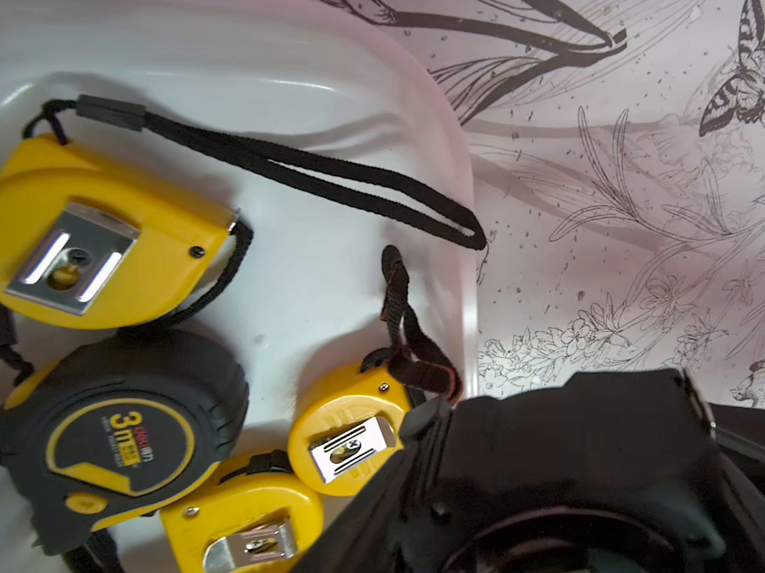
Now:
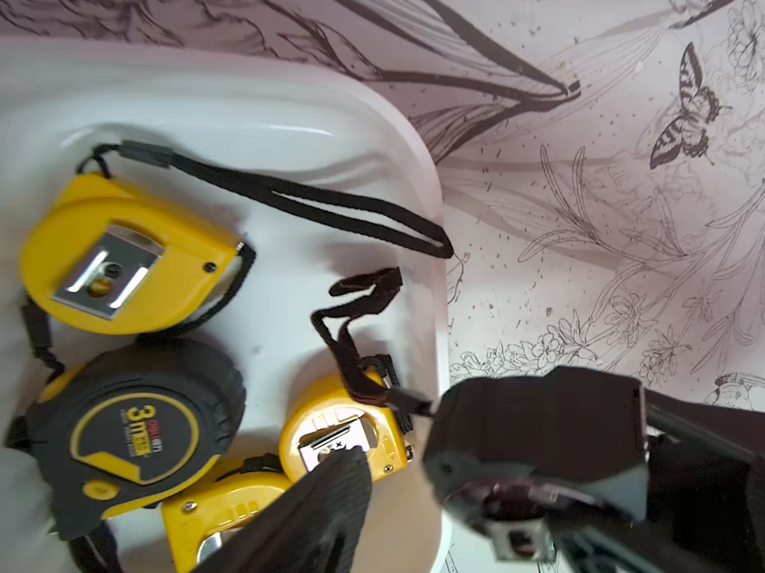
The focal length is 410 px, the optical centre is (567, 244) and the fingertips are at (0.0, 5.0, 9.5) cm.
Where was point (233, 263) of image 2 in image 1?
[225, 245]
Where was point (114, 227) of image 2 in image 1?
[74, 205]
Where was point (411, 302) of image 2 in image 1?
[431, 288]
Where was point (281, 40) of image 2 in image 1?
out of view
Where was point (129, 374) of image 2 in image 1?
[108, 377]
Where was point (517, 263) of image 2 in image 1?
[548, 243]
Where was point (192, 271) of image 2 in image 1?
[176, 257]
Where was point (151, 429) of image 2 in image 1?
[139, 437]
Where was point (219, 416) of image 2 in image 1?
[217, 422]
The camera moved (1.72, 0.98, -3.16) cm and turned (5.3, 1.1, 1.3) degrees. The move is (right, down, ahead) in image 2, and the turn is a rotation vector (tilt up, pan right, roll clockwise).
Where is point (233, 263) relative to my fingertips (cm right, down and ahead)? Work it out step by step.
In image 1: (225, 245)
Lens distortion: small
With the camera's turn undone = (225, 245) rotated by (-5.3, -1.1, -1.3) degrees = (210, 291)
Shift in y = 291 - 263 = 28 px
Pixels from centre = 291 - 244 = 47 px
Depth = (focal length * move down - pixels from centre * move ahead) / shift = (410 * 0.98 - 47 * (-3.16)) / 28 = (401.8 - (-148.52)) / 28 = 550.32 / 28 = 19.7 cm
Right of the camera = (x - centre x) * depth / focal length = (233 - 567) * 19.7 / 410 = -16.0 cm
Down from the camera = (y - centre y) * depth / focal length = (263 - 244) * 19.7 / 410 = 0.9 cm
From the fingertips = (right, down, depth) - fingertips = (-16.0, 0.9, 19.7) - (0.0, 5.0, 9.5) = (-16.0, -4.1, 10.2) cm
Is that point where the fingertips would close? no
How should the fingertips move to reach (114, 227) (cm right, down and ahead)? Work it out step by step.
In image 1: (74, 205)
Lens distortion: small
With the camera's turn undone = (74, 205) rotated by (-5.3, -1.1, -1.3) degrees = (56, 254)
Shift in x = 56 - 114 = -58 px
Pixels from centre = 56 - 567 = -511 px
Depth = (focal length * move right - pixels from centre * move ahead) / shift = (410 * 1.72 - (-511) * (-3.16)) / (-58) = (705.2 - 1614.76) / (-58) = -909.56 / (-58) = 15.7 cm
Right of the camera = (x - centre x) * depth / focal length = (114 - 567) * 15.7 / 410 = -17.3 cm
Down from the camera = (y - centre y) * depth / focal length = (227 - 244) * 15.7 / 410 = -0.7 cm
From the fingertips = (right, down, depth) - fingertips = (-17.3, -0.7, 15.7) - (0.0, 5.0, 9.5) = (-17.3, -5.7, 6.2) cm
Is that point where the fingertips would close? no
